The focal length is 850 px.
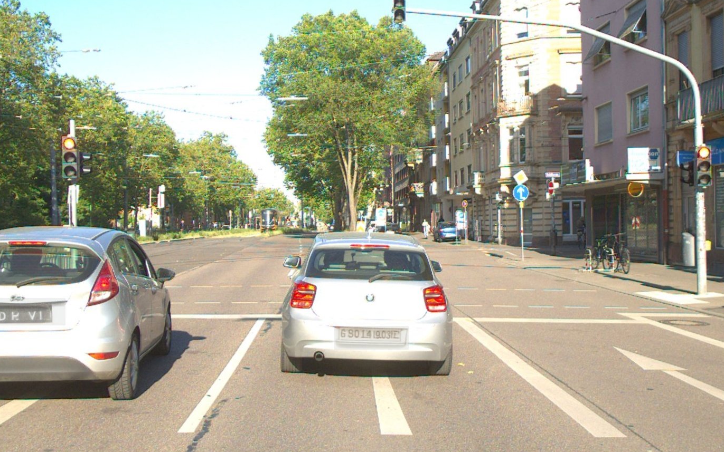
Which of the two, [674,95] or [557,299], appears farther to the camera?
[674,95]

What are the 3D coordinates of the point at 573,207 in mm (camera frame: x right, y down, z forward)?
(13056, -1123, 52813)

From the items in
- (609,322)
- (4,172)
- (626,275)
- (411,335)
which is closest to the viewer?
(411,335)

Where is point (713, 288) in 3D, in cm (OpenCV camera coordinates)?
(794, 135, 1933)

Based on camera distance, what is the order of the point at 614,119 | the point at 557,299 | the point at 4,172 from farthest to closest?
1. the point at 4,172
2. the point at 614,119
3. the point at 557,299

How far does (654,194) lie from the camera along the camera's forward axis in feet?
98.9

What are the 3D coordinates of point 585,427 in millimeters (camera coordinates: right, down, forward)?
(1773, 1525, 6766)

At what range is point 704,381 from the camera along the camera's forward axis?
8.67 metres

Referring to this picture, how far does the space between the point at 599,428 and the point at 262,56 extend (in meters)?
64.3

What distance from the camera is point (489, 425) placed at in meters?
6.62

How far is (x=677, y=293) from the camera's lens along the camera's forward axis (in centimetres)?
1873

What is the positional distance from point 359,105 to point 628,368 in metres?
60.0

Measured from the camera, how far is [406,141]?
6925 centimetres

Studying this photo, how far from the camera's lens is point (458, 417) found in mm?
6993

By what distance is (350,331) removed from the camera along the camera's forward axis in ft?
27.0

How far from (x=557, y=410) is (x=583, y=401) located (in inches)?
19.2

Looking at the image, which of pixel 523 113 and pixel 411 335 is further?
pixel 523 113

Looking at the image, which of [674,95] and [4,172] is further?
[4,172]

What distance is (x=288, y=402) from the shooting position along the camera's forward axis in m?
7.38

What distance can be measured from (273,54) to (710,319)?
58304 mm

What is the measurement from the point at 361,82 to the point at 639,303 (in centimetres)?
5193

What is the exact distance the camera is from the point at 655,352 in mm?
10663

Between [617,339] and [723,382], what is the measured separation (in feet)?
10.1
